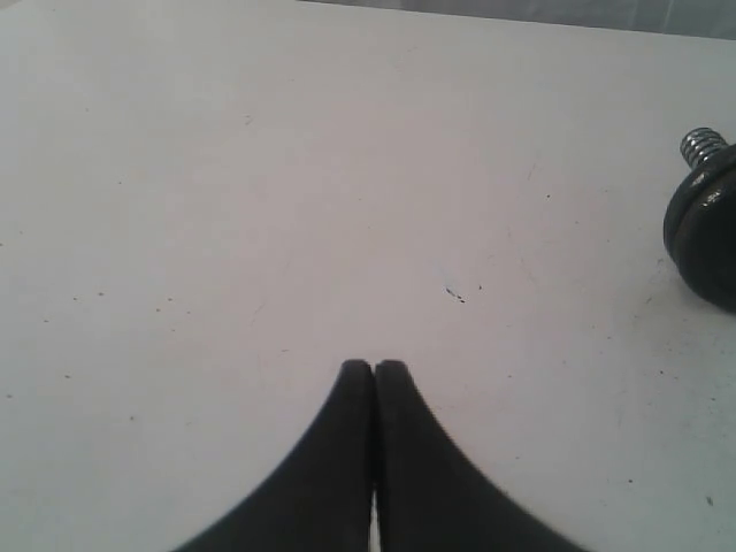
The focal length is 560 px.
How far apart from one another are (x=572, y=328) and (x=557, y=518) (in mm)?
101

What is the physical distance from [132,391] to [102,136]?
24.2 cm

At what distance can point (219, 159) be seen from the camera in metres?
0.403

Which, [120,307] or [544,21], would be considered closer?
[120,307]

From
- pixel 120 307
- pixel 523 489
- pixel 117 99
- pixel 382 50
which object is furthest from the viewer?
pixel 382 50

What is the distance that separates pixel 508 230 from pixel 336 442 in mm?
286

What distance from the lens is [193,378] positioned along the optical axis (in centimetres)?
26.0

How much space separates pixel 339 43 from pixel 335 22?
0.189 feet

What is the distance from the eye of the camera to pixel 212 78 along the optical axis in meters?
0.507

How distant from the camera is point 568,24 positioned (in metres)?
0.666

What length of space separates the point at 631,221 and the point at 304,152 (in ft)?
0.745

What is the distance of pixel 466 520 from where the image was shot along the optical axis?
6.7cm

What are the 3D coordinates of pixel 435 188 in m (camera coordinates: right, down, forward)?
(0.047, -0.042, 0.384)

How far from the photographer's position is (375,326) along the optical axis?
28.5 cm

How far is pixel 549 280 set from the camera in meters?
0.316

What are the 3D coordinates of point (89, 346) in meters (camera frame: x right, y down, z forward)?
(-0.131, 0.046, 0.271)

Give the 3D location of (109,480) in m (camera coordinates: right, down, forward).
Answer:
(-0.100, 0.089, 0.223)

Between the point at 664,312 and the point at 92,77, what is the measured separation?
0.482 meters

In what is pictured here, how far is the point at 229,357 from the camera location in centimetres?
26.9

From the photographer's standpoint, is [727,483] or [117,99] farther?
[117,99]

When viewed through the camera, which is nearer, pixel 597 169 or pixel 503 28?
pixel 597 169

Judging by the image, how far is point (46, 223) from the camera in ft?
1.119

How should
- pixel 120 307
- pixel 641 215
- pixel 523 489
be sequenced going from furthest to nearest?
pixel 641 215 > pixel 120 307 > pixel 523 489
